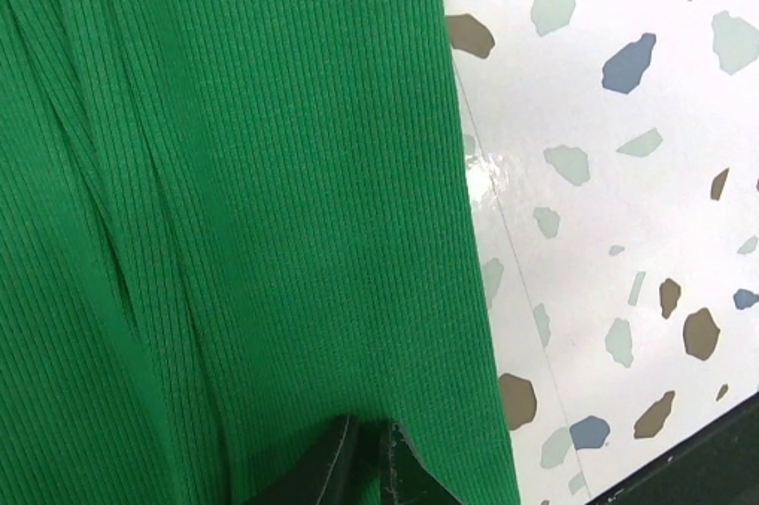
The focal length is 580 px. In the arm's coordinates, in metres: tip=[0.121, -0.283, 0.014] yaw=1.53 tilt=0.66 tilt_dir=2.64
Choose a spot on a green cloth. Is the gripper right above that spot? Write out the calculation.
Green cloth: at (193, 236)
Where the gripper would land: (364, 424)
Error right in the image ≈ -0.039 m
Error up in the image ≈ 0.049 m
Image right, in the arm's axes = (cos(yaw), sin(yaw)) = (cos(1.53), sin(1.53)) = (0.041, 0.999)
Image up, in the arm's axes = (-sin(yaw), cos(yaw)) = (-0.999, 0.041)
Move = error right * image right + error up * image up = -0.039 * (0.041, 0.999) + 0.049 * (-0.999, 0.041) = (-0.051, -0.037) m
New position = tip + move = (0.121, -0.283) + (-0.051, -0.037) = (0.070, -0.320) m
Distance to move = sqrt((-0.051)^2 + (-0.037)^2) = 0.063 m
Lined up (within 0.02 m)? 0.063 >= 0.02, so no
